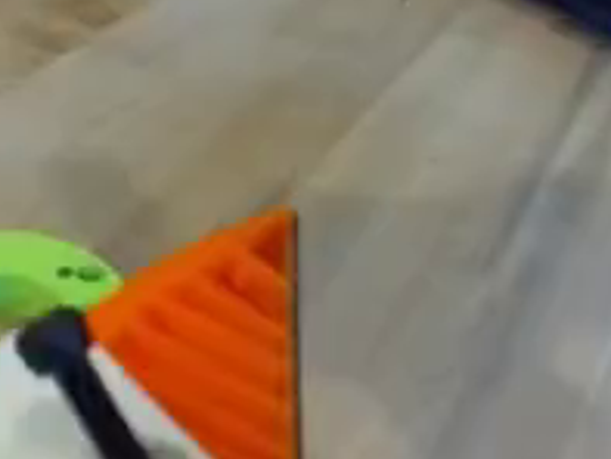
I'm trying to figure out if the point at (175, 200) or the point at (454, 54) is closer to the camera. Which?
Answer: In the comparison between the point at (175, 200) and the point at (454, 54), the closer to the camera is the point at (175, 200).
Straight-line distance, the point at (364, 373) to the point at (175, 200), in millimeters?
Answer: The actual distance between the point at (364, 373) and the point at (175, 200) is close to 114 millimeters.
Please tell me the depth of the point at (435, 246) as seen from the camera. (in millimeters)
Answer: The estimated depth of the point at (435, 246) from the camera is 471 millimeters.
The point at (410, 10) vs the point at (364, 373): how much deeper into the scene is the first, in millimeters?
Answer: The depth offset of the point at (410, 10) relative to the point at (364, 373) is 238 millimeters.
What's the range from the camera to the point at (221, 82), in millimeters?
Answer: From the look of it, the point at (221, 82) is 543 millimeters from the camera.
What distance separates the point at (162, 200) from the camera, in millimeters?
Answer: Measured from the camera, the point at (162, 200) is 462 millimeters away.
